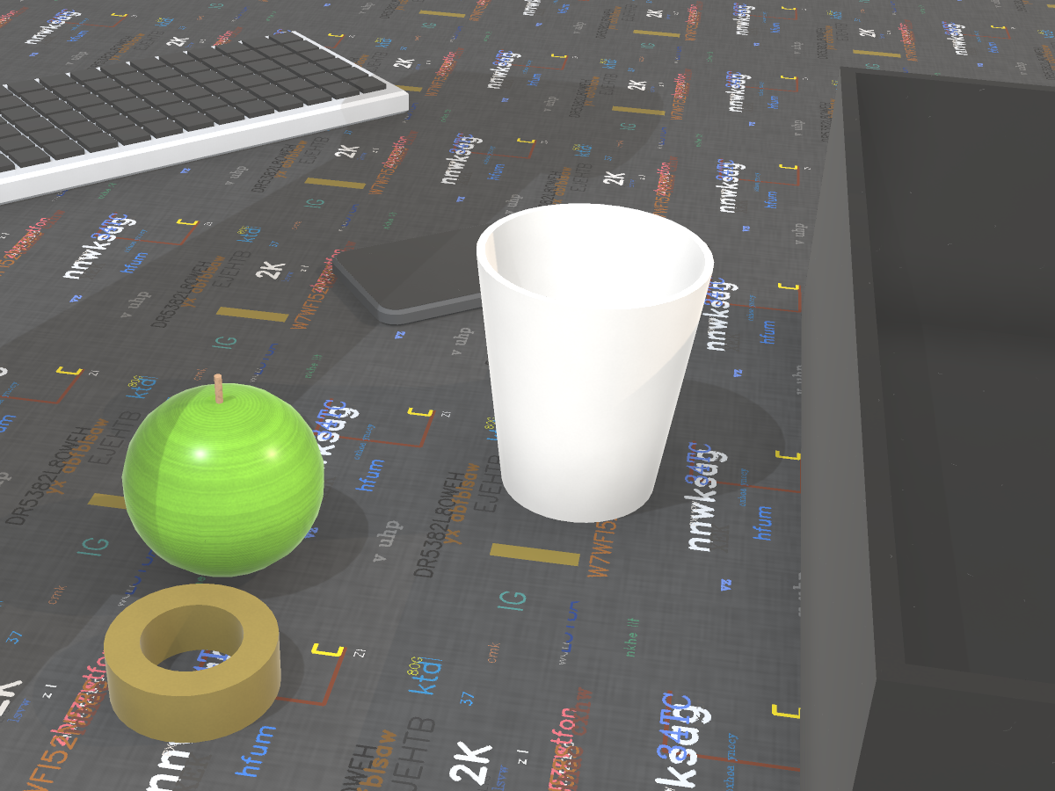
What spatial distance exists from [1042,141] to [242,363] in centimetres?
35.8

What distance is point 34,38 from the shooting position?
1.007 metres

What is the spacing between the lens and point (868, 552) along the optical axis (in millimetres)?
372

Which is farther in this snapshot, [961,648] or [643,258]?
[643,258]

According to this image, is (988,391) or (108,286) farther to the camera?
(108,286)

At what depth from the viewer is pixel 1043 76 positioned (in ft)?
3.400

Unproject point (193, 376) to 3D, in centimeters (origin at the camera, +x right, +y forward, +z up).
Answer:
(-14.1, 65.5, 0.8)

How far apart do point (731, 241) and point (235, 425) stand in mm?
358

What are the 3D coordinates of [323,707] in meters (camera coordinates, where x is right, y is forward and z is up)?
(-0.064, 0.488, -0.099)

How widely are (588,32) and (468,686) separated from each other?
670 mm

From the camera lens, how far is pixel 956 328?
71.8 cm

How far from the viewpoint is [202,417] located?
0.514 metres

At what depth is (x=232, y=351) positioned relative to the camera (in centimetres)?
67.5

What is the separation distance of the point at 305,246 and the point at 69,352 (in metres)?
0.143

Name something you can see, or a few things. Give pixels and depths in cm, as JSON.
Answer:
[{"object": "cup", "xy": [586, 359], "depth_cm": 53.1}]

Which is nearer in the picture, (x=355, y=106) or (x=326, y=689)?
(x=326, y=689)

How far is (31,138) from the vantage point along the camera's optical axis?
82.7cm

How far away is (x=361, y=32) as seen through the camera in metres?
1.046
